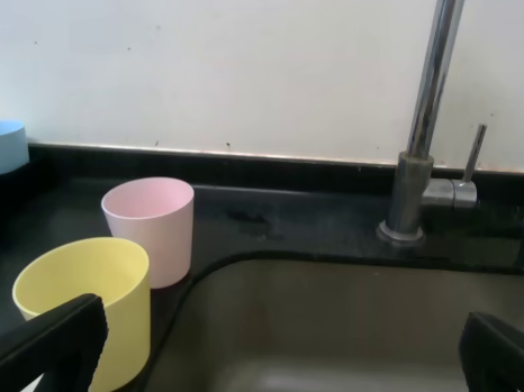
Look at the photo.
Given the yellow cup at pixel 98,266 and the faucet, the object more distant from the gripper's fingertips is the faucet.
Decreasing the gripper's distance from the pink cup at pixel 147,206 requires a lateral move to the left.
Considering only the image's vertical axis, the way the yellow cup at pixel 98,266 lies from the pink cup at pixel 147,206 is down.
